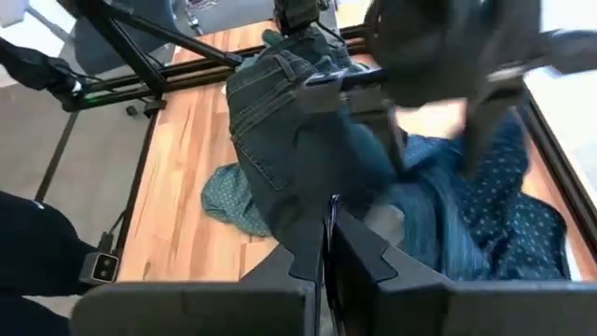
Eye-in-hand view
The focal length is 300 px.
From where this photo was taken, how far away is the surface at <553, 213>? (in millimetres) -> 413 mm
Find which of the surface at <41, 181> and the surface at <281, 120> lies farther from the camera. -> the surface at <41, 181>
What depth would a depth sensor at the camera report for the surface at <96, 172>? (in millimetres) -> 1821 mm
Say the depth of the surface at <418, 23>. (in millimetres) -> 163 mm
what is distance of the surface at <101, 170> to the camera
(in millimetres) -> 1818 mm
Give the 3D distance separating the surface at <96, 172> and the surface at <418, 23>. (in millimetres) -> 2107 mm
i need the depth for the surface at <209, 242>
(in millimetres) -> 527 mm
Please give distance of the surface at <553, 213> from the surface at <41, 181>. (in millimetres) -> 2455 mm
